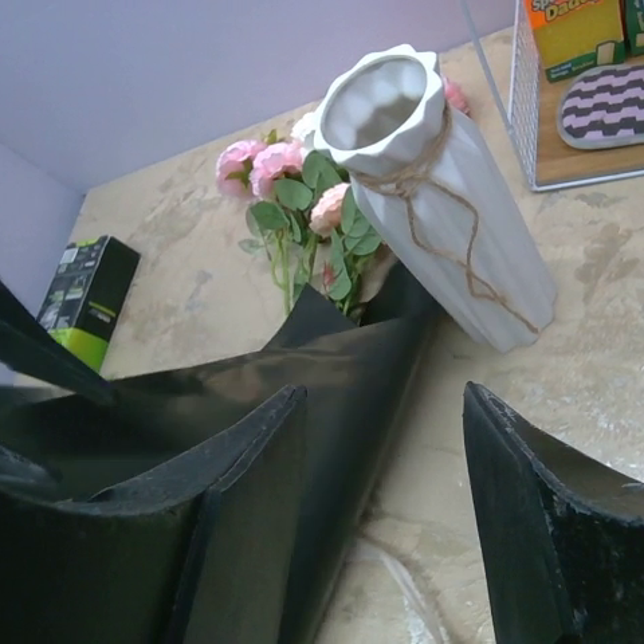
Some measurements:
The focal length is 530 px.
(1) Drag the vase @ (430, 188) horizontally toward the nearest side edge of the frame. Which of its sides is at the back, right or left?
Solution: left
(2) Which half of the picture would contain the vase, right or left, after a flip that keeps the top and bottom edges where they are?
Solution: left
